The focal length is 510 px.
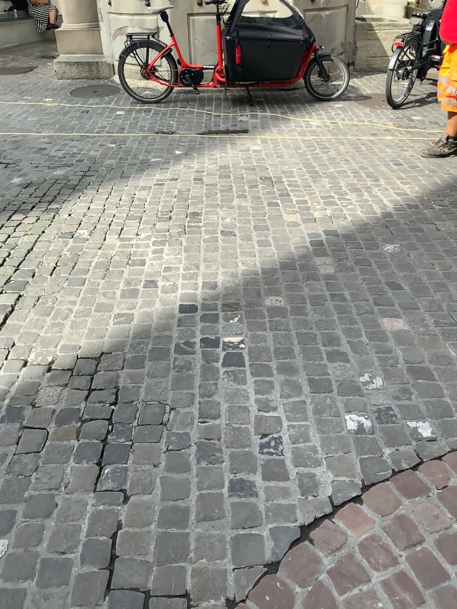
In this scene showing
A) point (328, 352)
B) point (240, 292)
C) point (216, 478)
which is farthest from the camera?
point (240, 292)

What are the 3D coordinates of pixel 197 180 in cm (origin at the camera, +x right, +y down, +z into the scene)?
(-24, -93, 401)

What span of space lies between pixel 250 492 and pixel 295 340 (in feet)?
2.71

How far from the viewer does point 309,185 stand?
12.7 feet

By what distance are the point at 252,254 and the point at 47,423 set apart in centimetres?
154

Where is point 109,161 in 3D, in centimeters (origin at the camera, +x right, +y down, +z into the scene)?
(-105, -122, 452)

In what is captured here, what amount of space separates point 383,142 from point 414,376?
3.28 metres

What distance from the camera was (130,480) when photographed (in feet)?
5.54

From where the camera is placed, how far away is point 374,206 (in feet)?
11.5

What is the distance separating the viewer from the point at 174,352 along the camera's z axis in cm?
226

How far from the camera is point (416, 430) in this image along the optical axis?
73.0 inches

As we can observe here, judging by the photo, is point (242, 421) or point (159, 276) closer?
point (242, 421)

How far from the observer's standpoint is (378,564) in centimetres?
144

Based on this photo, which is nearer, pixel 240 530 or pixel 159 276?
pixel 240 530

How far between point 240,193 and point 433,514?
2.70 m

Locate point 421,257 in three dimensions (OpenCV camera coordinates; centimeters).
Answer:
(111, -24, 291)

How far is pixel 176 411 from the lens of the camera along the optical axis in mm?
1954

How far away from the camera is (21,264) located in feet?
9.70

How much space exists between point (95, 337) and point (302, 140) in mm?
3353

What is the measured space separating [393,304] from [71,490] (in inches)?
67.0

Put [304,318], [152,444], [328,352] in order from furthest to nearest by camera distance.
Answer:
[304,318] > [328,352] > [152,444]

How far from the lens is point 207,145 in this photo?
4867mm

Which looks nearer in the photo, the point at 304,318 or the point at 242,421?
the point at 242,421
